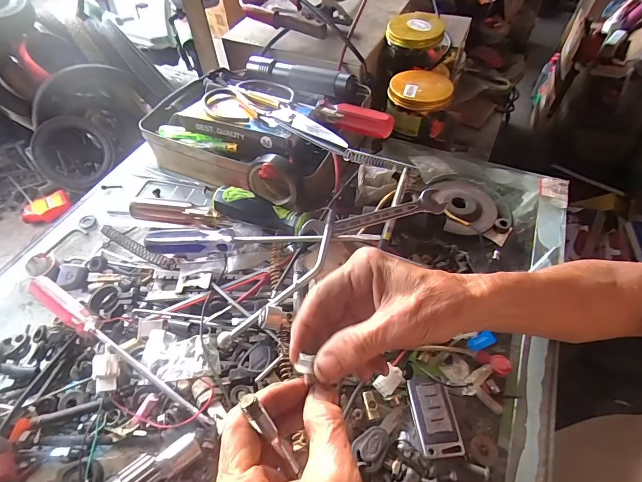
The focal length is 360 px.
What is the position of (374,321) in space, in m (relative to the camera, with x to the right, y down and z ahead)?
(0.033, 0.050, 0.218)

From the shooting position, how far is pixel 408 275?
234mm

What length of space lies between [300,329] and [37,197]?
2.242m

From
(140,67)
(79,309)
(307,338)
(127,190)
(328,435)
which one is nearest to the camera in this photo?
(328,435)

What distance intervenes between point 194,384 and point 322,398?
0.423 ft

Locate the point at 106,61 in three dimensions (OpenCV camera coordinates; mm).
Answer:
(-1144, -954, 1892)

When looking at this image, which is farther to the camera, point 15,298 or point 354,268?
point 15,298

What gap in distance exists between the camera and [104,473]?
0.261 m

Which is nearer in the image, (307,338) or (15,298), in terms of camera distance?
(307,338)

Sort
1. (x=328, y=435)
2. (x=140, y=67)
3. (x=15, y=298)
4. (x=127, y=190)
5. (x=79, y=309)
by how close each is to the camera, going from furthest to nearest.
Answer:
(x=140, y=67) > (x=127, y=190) > (x=15, y=298) > (x=79, y=309) > (x=328, y=435)

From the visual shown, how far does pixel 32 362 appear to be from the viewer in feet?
1.034

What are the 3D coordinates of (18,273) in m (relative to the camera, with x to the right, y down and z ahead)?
(-0.320, 0.034, 0.376)

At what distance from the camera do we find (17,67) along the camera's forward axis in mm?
1751

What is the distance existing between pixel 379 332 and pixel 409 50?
18.47 inches

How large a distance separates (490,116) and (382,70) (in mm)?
280

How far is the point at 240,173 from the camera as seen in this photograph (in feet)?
1.317

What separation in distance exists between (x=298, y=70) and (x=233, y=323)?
32.0cm

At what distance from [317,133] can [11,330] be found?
35.6 cm

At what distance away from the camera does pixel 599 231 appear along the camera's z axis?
1170mm

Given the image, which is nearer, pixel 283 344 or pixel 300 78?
pixel 283 344

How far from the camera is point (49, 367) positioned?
31.4cm

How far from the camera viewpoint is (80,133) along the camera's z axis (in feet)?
6.357

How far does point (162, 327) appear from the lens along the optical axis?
12.90 inches
